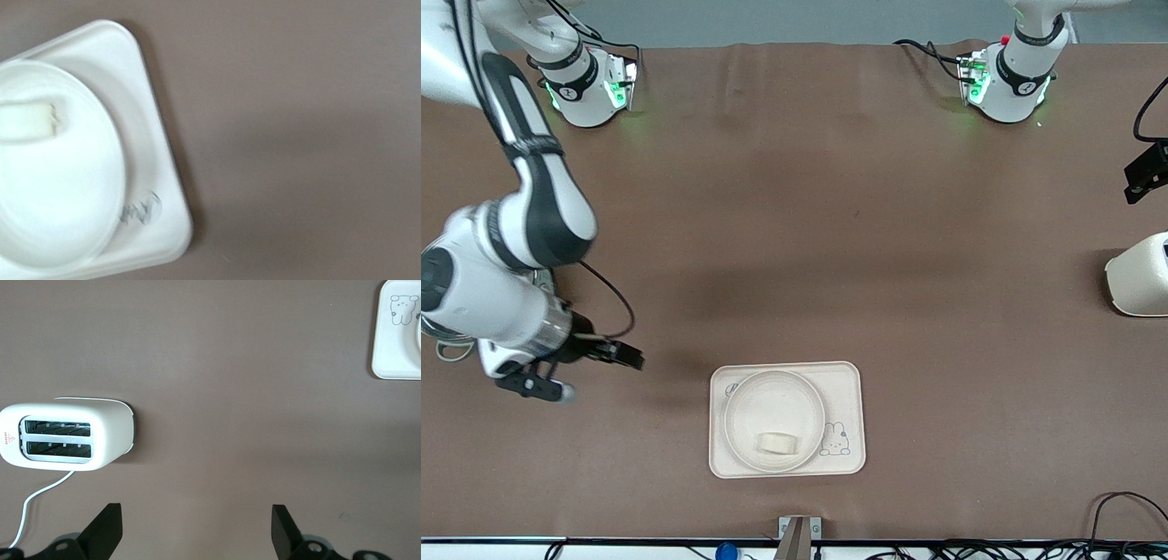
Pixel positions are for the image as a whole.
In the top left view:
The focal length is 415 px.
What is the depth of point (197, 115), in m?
0.361
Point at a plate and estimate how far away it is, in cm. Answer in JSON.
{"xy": [39, 197], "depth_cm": 41.6}
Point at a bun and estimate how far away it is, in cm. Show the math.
Pixel: (19, 122)
Endpoints: (19, 104), (21, 142)
Apparent span = sqrt((21 - 19)^2 + (142 - 104)^2) = 38 px
Actual span: about 3.6 cm
Depth = focal length * actual span / apparent span = 415 * 3.6 / 38 = 39.3 cm
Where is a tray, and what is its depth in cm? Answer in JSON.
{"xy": [155, 111], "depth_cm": 36.7}
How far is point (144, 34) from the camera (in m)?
0.367
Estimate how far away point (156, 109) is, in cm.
36.6
